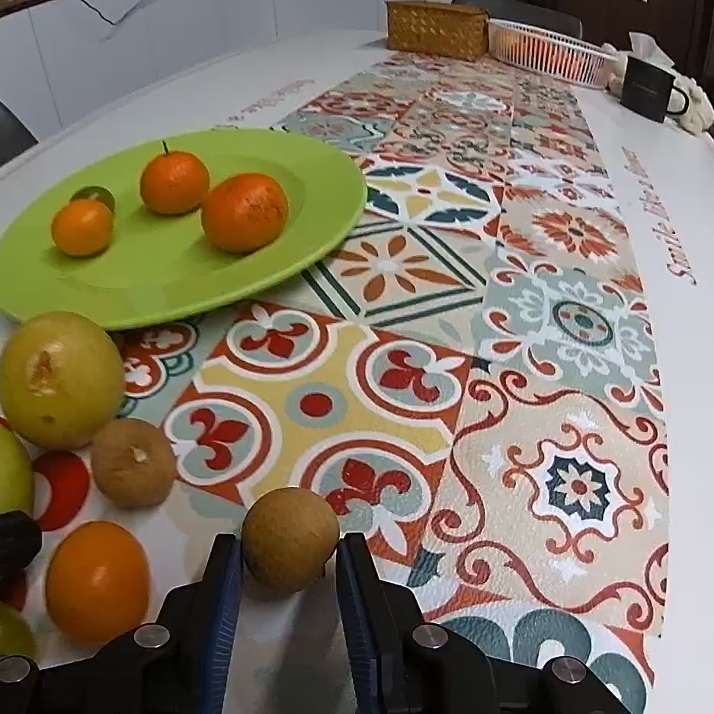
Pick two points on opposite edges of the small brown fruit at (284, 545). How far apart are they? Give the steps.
Physical size ≈ 2.9 cm
Edges: (266, 589), (308, 489)
Apparent size = √((308 − 266)² + (589 − 489)²) = 108 px
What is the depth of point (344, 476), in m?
0.153
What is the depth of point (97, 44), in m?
0.839
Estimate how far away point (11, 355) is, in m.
0.139
